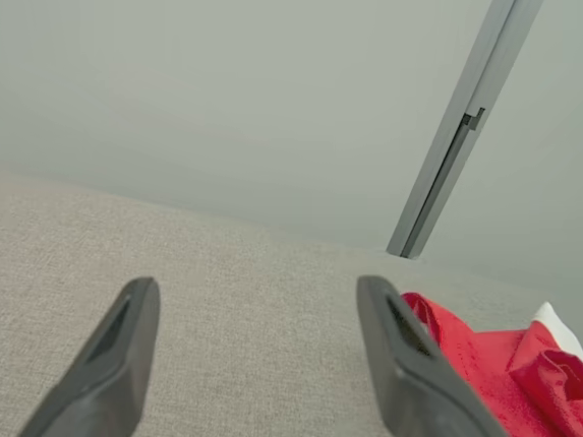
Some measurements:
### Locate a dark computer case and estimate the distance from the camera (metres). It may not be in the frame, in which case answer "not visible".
not visible

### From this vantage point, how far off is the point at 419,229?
Around 0.870 metres.

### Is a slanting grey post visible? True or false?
True

